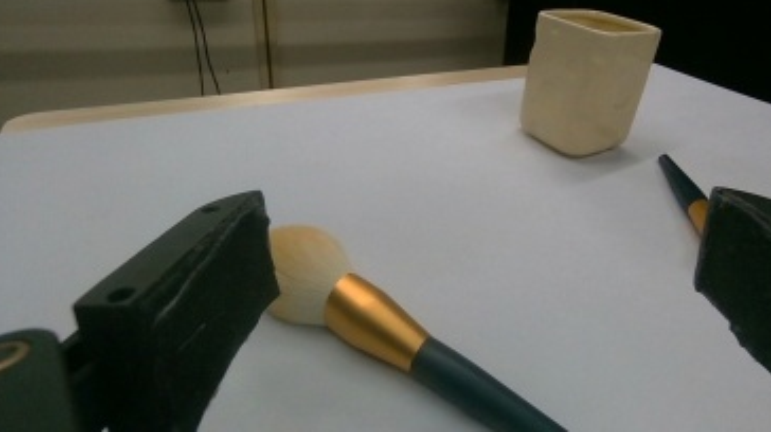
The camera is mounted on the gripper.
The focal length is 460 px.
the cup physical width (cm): 9.8
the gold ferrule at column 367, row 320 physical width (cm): 2.5
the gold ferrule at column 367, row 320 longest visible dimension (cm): 4.5
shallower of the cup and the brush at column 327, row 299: brush
